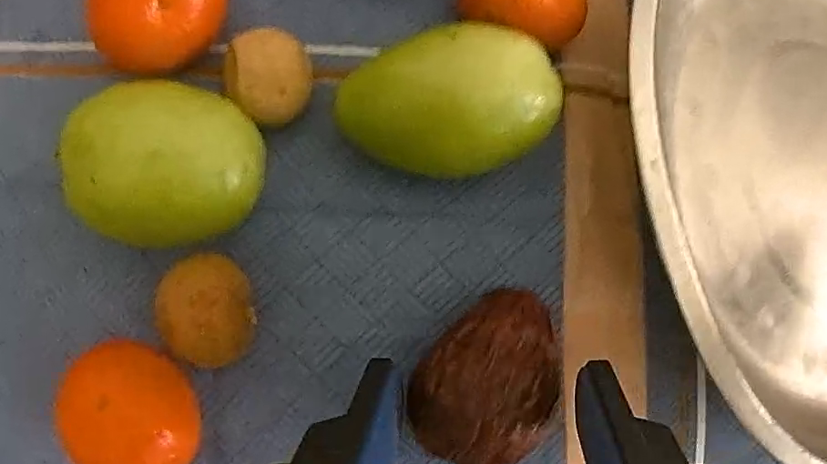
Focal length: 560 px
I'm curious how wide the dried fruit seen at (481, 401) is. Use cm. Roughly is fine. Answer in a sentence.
The dried fruit seen at (481, 401) is approximately 4cm in width.

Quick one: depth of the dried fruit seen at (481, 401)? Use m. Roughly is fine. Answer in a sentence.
The distance from the camera to the dried fruit seen at (481, 401) is 0.12m.

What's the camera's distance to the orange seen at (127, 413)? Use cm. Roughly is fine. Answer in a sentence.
The camera is separated from the orange seen at (127, 413) by 10cm.

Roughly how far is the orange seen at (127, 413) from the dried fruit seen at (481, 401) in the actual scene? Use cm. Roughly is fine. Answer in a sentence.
The actual distance between the orange seen at (127, 413) and the dried fruit seen at (481, 401) is close to 8cm.

